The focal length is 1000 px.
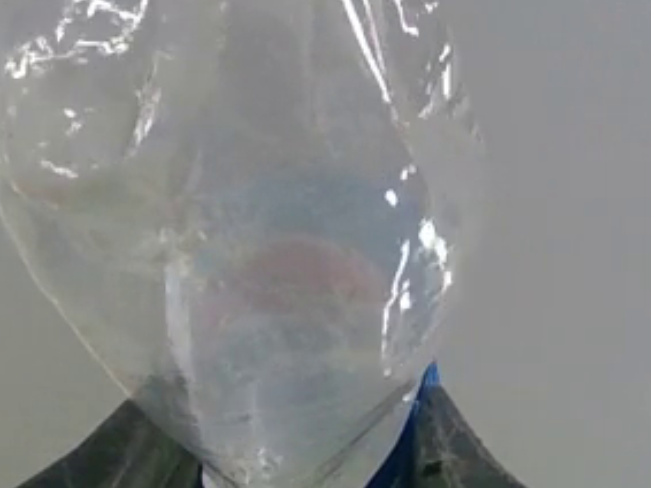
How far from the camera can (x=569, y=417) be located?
1.900 ft

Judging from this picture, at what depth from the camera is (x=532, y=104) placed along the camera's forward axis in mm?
465

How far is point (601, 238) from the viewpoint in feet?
1.68

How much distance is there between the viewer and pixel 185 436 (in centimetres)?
11.5

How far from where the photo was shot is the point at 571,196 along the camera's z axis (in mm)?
495

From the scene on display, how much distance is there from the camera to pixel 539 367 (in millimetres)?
553
